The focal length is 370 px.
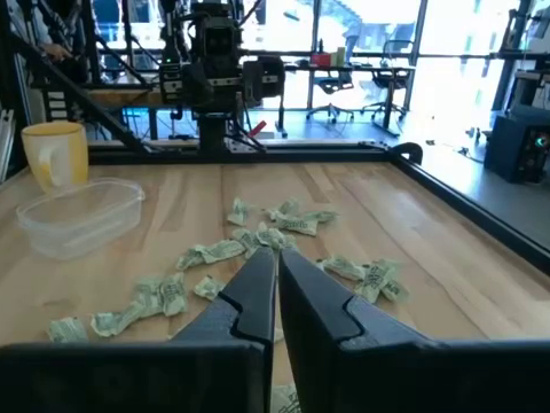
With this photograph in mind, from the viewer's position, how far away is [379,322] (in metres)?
0.068

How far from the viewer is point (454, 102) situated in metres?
4.494

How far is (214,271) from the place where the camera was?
0.400m

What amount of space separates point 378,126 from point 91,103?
4.119 m

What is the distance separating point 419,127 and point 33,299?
180.57 inches

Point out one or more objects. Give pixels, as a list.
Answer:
- bin (81, 215)

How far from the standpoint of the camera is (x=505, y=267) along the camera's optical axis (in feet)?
1.435

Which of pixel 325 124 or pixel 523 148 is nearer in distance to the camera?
pixel 523 148

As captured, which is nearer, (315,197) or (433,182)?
(315,197)

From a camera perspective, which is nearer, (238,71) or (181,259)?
(181,259)

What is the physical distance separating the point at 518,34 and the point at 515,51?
9.62 inches

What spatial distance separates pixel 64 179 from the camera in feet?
1.737

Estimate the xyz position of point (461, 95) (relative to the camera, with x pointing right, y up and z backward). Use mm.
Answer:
(2145, 1281, -4461)

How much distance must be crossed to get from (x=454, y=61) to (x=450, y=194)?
14.543 ft

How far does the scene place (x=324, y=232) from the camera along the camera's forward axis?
0.496 metres

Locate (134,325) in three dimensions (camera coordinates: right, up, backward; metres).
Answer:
(-0.123, -0.104, -0.318)

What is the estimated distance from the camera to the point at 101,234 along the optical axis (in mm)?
427

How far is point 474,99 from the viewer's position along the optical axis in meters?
4.472
